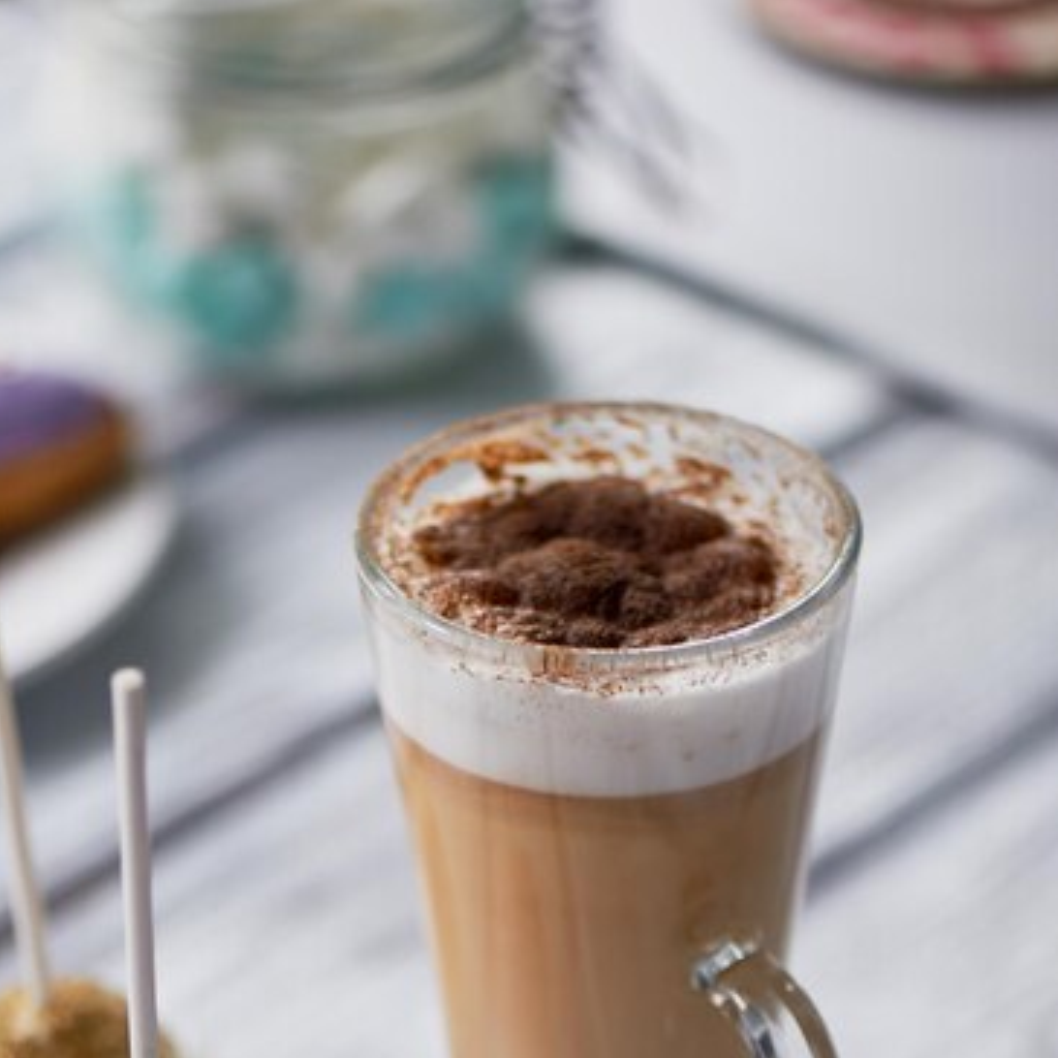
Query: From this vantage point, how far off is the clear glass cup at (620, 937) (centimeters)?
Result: 60.6cm
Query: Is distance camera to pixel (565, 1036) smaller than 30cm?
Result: no
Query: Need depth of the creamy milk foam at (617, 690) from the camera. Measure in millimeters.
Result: 574mm
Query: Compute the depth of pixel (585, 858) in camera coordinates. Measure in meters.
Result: 0.596m
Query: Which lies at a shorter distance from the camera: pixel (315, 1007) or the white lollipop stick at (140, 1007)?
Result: the white lollipop stick at (140, 1007)
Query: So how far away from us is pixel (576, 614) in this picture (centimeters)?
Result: 58.4cm
